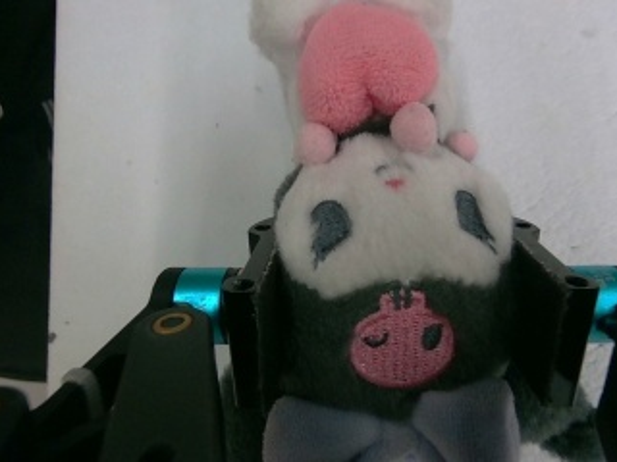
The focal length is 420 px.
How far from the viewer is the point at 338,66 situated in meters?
0.07

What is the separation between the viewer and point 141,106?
156 millimetres

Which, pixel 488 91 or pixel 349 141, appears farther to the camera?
pixel 488 91

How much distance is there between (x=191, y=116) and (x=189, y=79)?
15mm

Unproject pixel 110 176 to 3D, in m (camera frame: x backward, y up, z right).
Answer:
(-0.152, 0.019, -0.068)

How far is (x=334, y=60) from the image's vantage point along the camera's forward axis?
70 mm

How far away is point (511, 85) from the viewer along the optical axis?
13.5cm

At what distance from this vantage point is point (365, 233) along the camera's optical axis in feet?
0.21

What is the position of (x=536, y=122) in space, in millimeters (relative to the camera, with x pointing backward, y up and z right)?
(-131, 36, 75)

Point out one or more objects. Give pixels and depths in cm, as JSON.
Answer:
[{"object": "plush", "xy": [388, 287], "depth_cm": 6.1}]

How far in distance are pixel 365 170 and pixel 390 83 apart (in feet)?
0.05

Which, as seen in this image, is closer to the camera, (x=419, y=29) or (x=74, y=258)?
(x=419, y=29)

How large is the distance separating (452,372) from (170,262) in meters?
0.10

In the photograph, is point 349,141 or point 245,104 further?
point 245,104

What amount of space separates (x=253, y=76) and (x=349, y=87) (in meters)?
0.09

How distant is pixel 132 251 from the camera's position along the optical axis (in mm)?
144

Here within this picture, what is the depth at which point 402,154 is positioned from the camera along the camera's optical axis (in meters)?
0.07

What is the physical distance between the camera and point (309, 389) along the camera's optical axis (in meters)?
0.07
